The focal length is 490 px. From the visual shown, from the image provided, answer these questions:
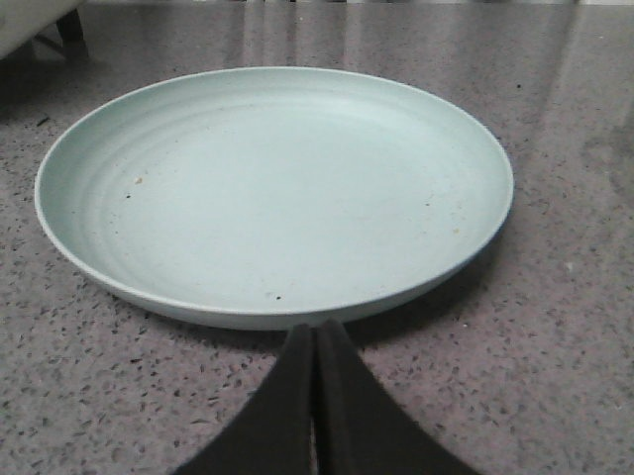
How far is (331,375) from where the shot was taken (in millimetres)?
87

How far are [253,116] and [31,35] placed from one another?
163 millimetres

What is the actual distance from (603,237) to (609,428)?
4.00 inches

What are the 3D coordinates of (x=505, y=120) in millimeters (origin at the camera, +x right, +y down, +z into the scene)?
(122, -68, 313)

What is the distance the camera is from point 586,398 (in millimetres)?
154

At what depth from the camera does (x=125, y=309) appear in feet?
0.58

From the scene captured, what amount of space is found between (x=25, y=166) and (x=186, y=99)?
91mm

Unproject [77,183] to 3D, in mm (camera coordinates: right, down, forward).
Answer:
(-105, -19, 218)

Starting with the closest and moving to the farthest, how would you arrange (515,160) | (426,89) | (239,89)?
(515,160) → (239,89) → (426,89)

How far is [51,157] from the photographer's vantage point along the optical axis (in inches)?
8.15

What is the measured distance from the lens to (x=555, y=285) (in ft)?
0.64

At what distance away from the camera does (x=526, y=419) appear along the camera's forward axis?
0.15m

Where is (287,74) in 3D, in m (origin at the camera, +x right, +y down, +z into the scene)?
(-0.016, -0.093, 0.299)

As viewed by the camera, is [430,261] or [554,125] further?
[554,125]

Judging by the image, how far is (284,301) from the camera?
179 millimetres

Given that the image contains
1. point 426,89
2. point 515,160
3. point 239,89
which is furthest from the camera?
point 426,89

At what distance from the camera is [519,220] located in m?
0.23

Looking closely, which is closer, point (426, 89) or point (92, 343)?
point (92, 343)

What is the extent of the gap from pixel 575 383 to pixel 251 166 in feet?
0.56

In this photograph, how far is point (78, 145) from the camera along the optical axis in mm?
227

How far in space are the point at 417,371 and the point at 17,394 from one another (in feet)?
0.41

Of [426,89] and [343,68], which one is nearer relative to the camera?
[426,89]

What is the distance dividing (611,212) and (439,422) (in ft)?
0.50
